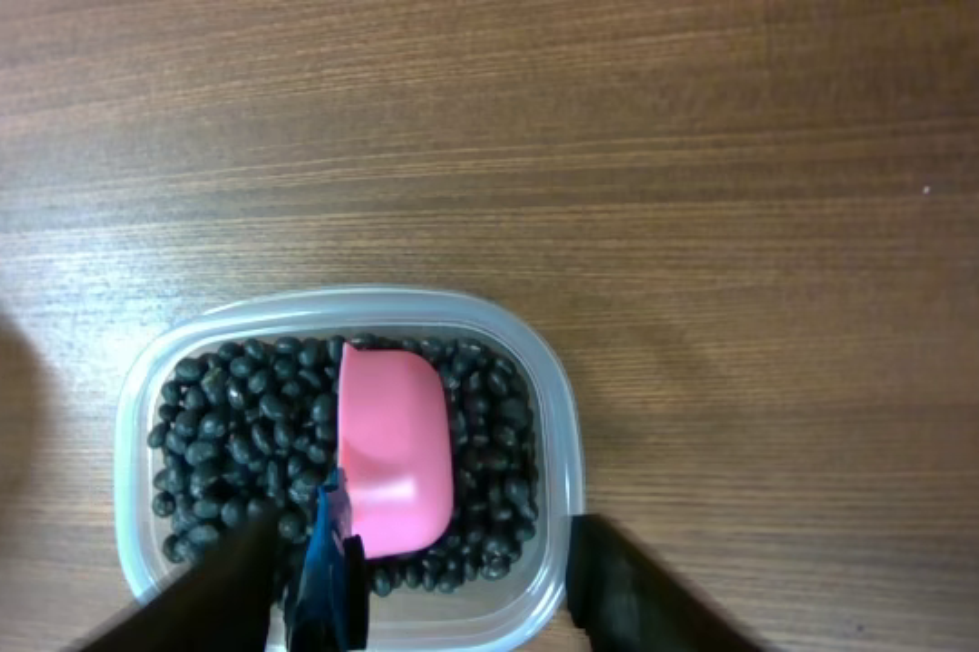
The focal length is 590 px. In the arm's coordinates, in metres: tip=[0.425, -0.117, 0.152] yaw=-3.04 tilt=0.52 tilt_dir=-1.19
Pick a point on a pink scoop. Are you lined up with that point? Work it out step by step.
Pink scoop: at (394, 419)
Spot straight below the gripper: (485, 444)
Gap right in the picture ≈ -0.027 m
Gap up in the picture ≈ 0.012 m
Picture right, in the arm's axes = (cos(yaw), sin(yaw)) = (cos(-3.04), sin(-3.04)) = (-0.995, -0.101)
Picture up, in the arm's axes = (-sin(yaw), cos(yaw)) = (0.101, -0.995)
Move = gap right · picture right + gap up · picture up = -0.027 · (-0.995, -0.101) + 0.012 · (0.101, -0.995) = (0.028, -0.009) m
Goal = tip + move = (0.425, -0.117) + (0.028, -0.009) = (0.453, -0.126) m
Length of the move = √(0.028² + (-0.009)²) = 0.029 m
Lined up (within 0.02 m)? 0.029 ≥ 0.02, so no
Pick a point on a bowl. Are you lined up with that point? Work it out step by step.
Bowl: at (479, 618)
Spot straight below the gripper: (485, 444)
Gap right in the picture ≈ 0.000 m
Gap up in the picture ≈ -0.052 m
Picture right, in the arm's axes = (cos(yaw), sin(yaw)) = (cos(-3.04), sin(-3.04)) = (-0.995, -0.101)
Picture up, in the arm's axes = (-sin(yaw), cos(yaw)) = (0.101, -0.995)
Move = gap right · picture right + gap up · picture up = 0.000 · (-0.995, -0.101) + (-0.052) · (0.101, -0.995) = (-0.005, 0.052) m
Goal = tip + move = (0.425, -0.117) + (-0.005, 0.052) = (0.420, -0.065) m
Length of the move = √((-0.005)² + 0.052²) = 0.052 m
Lined up (within 0.02 m)? 0.052 ≥ 0.02, so no
